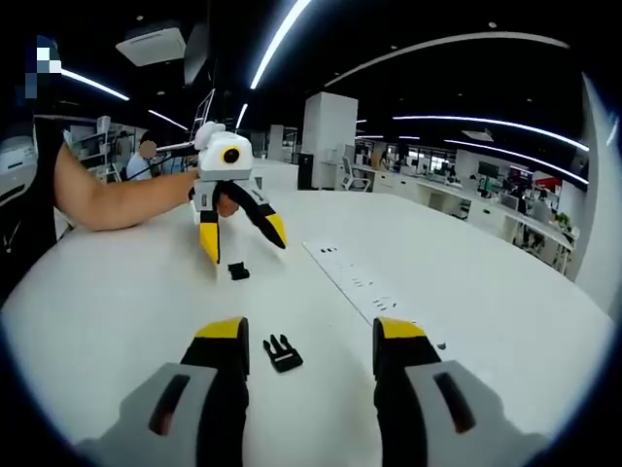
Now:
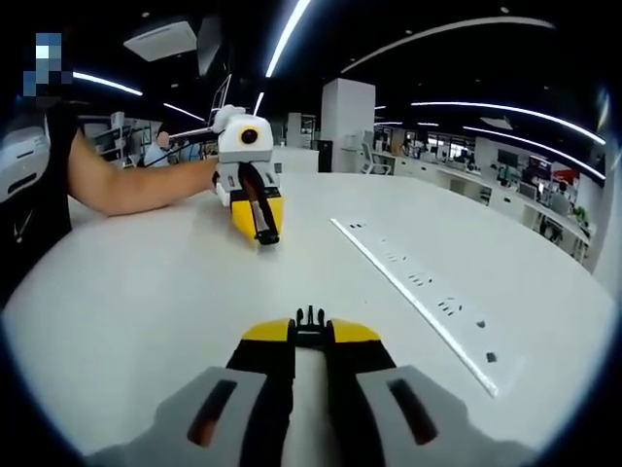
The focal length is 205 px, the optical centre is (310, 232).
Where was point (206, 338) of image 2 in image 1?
hidden
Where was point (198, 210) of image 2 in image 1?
[177, 226]
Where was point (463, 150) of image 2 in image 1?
[443, 162]
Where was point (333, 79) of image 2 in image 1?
[317, 92]
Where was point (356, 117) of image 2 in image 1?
[337, 130]
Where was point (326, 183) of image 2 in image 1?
[303, 202]
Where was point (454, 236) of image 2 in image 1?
[425, 257]
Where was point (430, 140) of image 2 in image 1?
[410, 153]
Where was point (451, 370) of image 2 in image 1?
hidden
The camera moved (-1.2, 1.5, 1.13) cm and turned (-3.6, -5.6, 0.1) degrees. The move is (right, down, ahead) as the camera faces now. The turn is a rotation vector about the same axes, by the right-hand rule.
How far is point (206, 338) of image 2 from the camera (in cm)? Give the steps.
In image 1: hidden, so can't triangulate
Depth ≈ 10.7 cm
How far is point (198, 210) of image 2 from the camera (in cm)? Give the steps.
In image 1: (177, 226)
Lens distortion: too large to triangulate
Depth ≈ 32.9 cm
